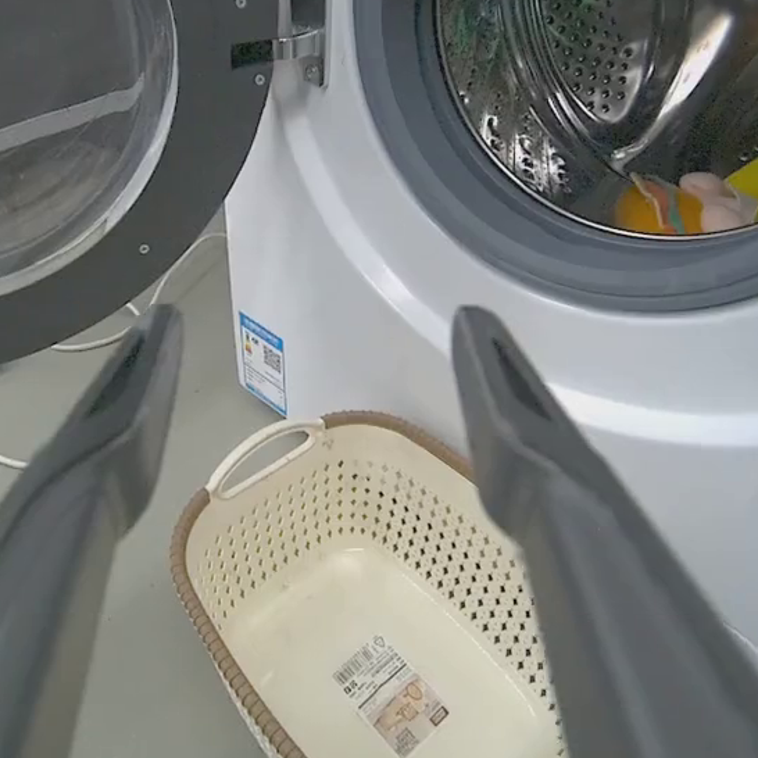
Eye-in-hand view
A grasp on the paper label at x=396, y=700 requires a jaw opening of about 0.05 metres.
